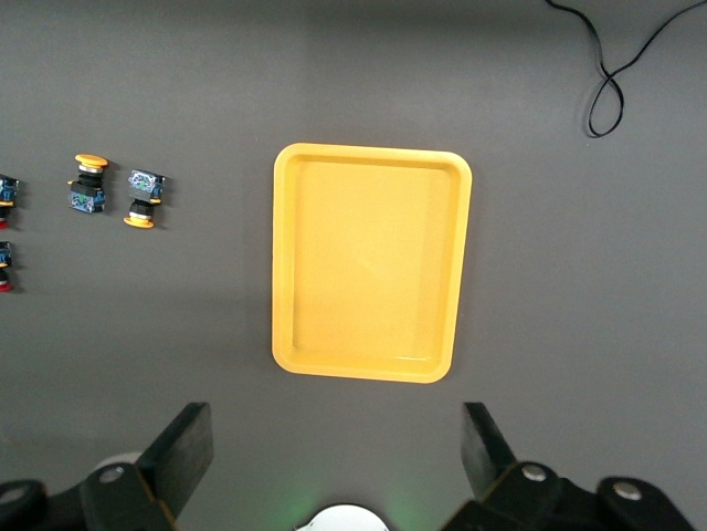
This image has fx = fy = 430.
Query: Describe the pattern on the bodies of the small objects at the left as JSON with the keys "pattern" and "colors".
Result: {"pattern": "printed label-like design", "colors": ["blue", "black", "white"]}
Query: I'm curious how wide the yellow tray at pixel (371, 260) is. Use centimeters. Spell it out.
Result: twenty-seven centimetres
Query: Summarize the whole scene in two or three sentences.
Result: An empty yellow tray with rounded corners lies near the middle of a plain gray surface. Small dark and blue objects with yellow or red ends are at the left, and a looped black cable is at the top right. Two black gripper fingers reach in from the bottom, with a white rounded object between them.
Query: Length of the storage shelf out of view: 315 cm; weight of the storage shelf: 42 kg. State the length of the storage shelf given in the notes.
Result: 315 cm
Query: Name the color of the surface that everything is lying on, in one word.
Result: Gray
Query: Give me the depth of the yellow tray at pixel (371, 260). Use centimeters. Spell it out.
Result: sixty-three centimetres
